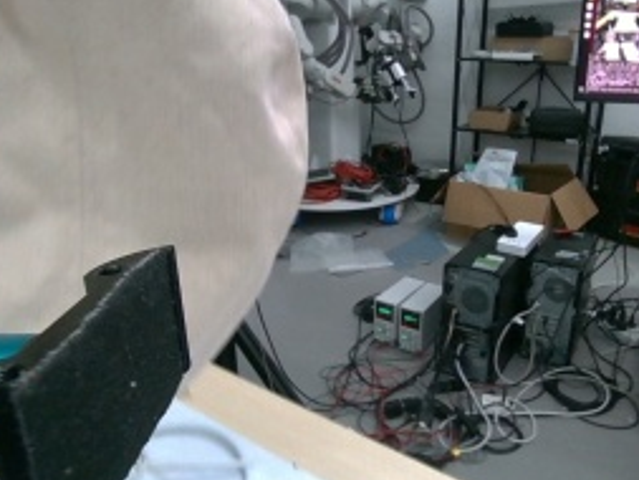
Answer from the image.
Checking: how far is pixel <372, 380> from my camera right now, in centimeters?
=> 162.2
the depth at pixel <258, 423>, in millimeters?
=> 506
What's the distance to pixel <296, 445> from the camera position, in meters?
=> 0.477
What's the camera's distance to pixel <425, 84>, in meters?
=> 3.257
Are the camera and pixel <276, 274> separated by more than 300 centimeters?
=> no
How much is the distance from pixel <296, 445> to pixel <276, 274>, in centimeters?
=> 189.2
